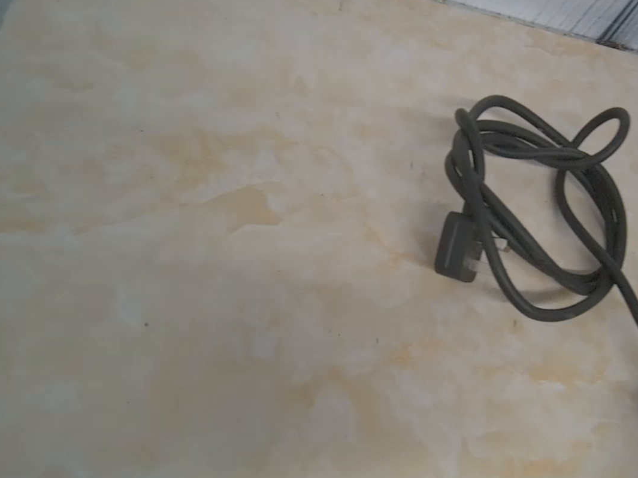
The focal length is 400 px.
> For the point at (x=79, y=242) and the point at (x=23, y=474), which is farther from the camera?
The point at (x=79, y=242)
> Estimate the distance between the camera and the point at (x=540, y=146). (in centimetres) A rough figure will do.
Roughly 26 centimetres
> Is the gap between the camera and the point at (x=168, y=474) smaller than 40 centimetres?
Yes
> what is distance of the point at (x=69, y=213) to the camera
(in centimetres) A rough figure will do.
Roughly 25 centimetres
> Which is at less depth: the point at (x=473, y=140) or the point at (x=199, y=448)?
The point at (x=199, y=448)
